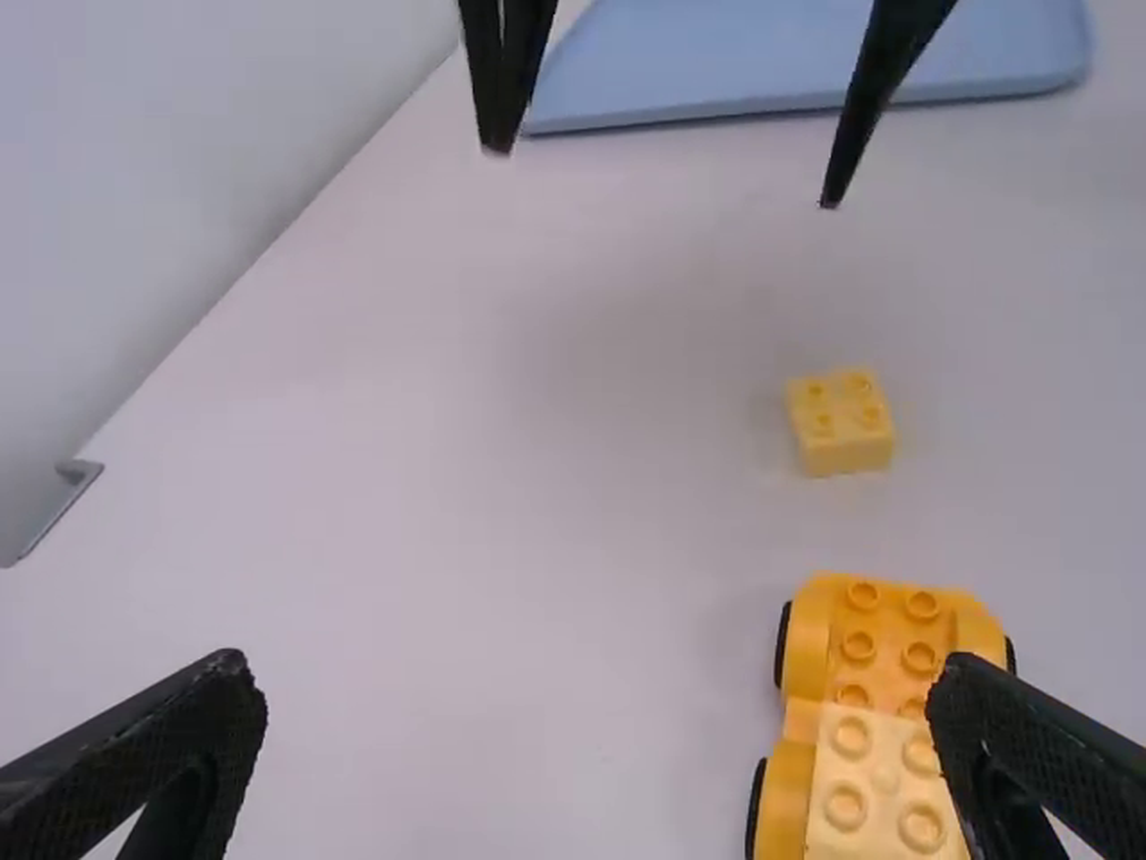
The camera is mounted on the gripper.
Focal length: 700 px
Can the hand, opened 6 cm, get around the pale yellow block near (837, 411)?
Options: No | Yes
Yes
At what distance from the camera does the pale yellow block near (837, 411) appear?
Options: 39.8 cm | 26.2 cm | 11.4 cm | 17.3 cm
26.2 cm
